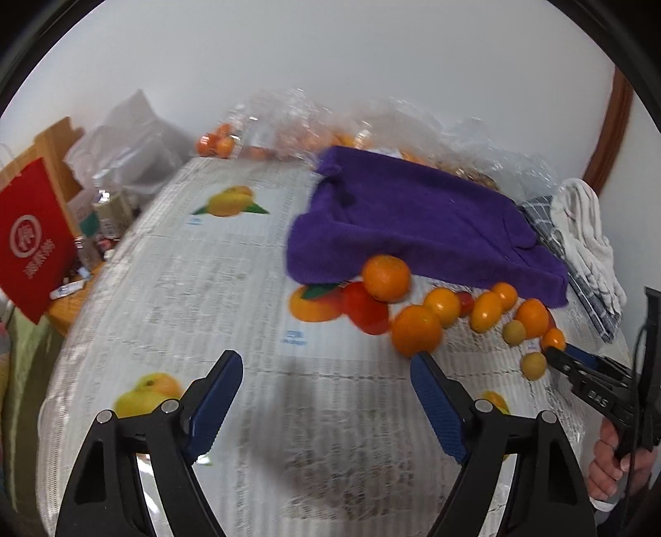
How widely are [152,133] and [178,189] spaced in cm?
18.7

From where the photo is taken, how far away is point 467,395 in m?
0.073

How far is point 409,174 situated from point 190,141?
0.461 meters

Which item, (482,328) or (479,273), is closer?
(482,328)

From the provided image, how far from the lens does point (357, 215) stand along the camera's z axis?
0.908ft

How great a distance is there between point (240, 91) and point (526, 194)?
63.1 cm

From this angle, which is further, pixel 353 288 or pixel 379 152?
pixel 379 152

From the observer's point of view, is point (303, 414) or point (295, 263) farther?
point (295, 263)

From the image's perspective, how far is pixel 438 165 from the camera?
388mm

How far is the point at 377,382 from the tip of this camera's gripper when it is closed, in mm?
58

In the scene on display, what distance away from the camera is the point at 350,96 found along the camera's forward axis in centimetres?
37.3

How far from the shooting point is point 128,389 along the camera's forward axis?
125mm

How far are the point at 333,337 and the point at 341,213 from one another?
12.3cm

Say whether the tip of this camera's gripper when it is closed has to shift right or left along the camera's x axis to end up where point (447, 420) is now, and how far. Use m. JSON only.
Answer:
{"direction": "right", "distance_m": 0.041}

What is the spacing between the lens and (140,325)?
15.8cm

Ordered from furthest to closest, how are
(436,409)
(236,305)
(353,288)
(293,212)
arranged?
(293,212), (353,288), (236,305), (436,409)

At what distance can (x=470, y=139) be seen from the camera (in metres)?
0.358

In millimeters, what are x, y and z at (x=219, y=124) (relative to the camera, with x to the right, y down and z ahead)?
(-181, -275, 338)

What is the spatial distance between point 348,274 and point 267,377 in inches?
4.30

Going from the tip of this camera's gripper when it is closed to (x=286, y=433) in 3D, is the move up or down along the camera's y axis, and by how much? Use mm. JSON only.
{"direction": "down", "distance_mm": 53}

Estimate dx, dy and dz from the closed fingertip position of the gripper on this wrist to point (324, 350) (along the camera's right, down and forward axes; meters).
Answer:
(-0.001, 0.010, 0.044)

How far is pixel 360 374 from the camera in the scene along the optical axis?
0.545 ft

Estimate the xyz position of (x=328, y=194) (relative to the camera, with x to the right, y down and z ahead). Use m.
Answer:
(0.002, -0.091, 0.237)

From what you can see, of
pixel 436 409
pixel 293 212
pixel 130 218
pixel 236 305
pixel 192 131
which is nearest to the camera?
pixel 436 409

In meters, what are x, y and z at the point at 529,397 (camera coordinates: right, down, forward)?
(0.188, 0.102, 0.163)

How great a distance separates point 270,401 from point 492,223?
1.298ft

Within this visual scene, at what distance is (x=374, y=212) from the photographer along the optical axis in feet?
0.937
